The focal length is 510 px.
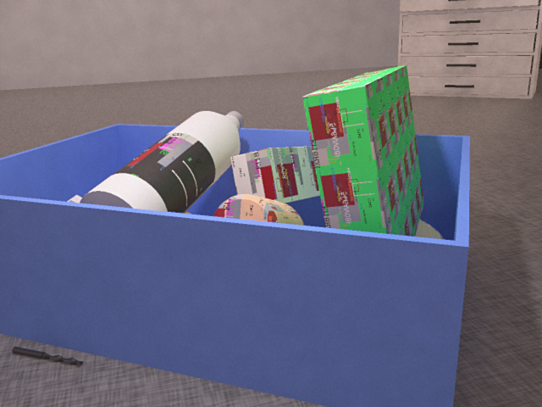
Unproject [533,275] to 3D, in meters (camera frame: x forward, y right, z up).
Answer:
(0.681, 0.351, -0.096)

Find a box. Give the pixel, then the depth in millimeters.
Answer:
[367, 153], 425 millimeters

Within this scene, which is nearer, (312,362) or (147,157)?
(312,362)

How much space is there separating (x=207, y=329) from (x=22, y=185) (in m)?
0.41

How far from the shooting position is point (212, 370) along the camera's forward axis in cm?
49.5

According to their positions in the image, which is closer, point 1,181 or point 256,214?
point 256,214

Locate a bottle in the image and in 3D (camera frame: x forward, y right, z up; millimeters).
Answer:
(174, 166), at (583, -110, 42)

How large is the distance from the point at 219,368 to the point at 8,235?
0.26 metres

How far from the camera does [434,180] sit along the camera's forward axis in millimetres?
749

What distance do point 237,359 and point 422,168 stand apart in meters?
0.42

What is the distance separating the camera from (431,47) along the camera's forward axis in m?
2.28

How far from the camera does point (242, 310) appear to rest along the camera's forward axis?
0.46 meters

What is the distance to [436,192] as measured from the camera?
2.475 ft

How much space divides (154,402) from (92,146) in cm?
51.1

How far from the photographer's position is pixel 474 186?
1.05 m

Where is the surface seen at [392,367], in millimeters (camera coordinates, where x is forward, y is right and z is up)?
(423, 101, -136)

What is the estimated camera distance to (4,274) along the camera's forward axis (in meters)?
0.56

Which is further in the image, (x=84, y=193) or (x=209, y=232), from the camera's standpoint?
(x=84, y=193)

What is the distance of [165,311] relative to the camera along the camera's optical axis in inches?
19.35
